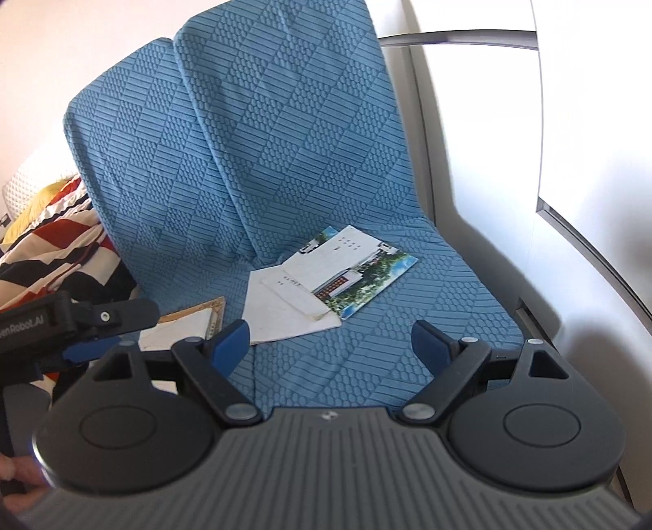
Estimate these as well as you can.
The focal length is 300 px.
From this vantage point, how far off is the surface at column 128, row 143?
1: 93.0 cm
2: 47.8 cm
2
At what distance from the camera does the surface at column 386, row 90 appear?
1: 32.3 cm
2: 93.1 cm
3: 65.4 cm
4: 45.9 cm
4
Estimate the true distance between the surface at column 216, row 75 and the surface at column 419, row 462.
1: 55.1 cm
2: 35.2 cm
1
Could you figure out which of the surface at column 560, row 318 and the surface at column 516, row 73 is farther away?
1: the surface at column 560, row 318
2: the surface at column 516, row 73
1
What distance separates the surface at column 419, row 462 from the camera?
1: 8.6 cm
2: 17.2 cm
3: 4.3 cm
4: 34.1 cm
3
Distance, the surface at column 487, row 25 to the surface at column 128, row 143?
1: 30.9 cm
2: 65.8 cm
2
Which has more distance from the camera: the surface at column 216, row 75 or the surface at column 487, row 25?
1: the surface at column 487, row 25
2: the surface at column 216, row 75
2
